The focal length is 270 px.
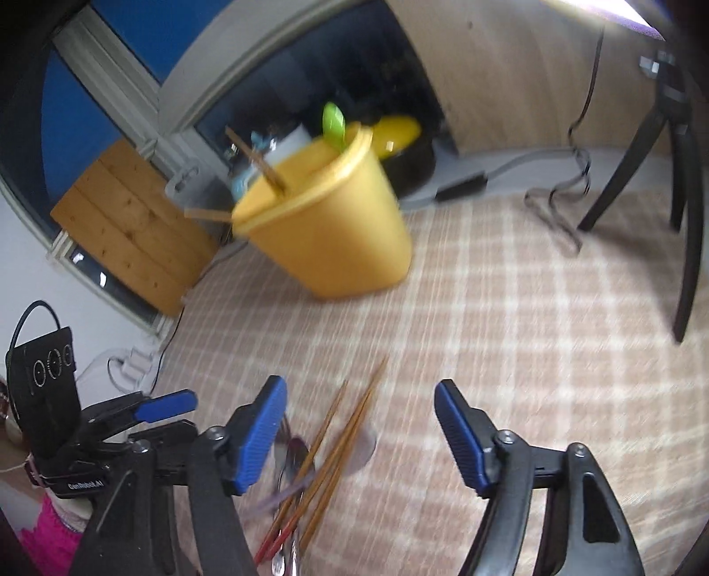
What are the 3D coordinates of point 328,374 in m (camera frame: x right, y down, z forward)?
(-0.028, 0.065, 0.259)

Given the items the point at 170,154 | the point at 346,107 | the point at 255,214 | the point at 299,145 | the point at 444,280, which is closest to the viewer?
the point at 255,214

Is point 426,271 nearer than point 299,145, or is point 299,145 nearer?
point 426,271

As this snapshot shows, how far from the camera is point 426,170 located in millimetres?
337

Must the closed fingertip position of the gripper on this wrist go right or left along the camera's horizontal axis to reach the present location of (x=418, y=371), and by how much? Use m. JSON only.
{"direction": "right", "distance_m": 0.050}

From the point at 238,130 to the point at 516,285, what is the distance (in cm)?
70.4

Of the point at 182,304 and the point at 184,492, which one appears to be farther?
the point at 182,304

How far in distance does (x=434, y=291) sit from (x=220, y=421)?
30.1cm

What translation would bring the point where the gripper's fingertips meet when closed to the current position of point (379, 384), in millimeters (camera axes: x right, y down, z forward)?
(18, 29, 98)

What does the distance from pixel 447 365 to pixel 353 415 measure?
0.281 ft

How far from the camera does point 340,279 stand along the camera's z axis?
27.1 cm

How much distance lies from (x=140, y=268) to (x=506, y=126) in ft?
2.54

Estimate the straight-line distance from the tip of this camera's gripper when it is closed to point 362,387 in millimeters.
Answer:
110

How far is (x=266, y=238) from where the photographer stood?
223 mm

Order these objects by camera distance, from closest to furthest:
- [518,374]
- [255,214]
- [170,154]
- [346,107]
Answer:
1. [518,374]
2. [255,214]
3. [346,107]
4. [170,154]

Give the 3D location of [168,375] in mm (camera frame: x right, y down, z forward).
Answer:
(-377, 135, 438)

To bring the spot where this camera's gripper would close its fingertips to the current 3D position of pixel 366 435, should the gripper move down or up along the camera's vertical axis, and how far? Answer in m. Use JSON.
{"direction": "down", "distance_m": 0.068}

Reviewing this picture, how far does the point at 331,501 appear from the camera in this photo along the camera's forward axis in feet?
0.60

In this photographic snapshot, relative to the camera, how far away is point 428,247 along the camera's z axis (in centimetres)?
28.7

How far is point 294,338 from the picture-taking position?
31.1 cm

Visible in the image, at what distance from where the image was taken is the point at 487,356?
193 mm

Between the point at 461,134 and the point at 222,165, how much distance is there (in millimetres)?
640

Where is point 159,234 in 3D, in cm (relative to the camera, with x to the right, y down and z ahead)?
(-48.4, -18.1, 52.2)

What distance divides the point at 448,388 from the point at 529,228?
0.739 ft

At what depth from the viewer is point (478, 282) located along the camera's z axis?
23.2cm

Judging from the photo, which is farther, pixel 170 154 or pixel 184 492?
pixel 170 154

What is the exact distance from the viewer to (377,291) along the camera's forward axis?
0.931ft
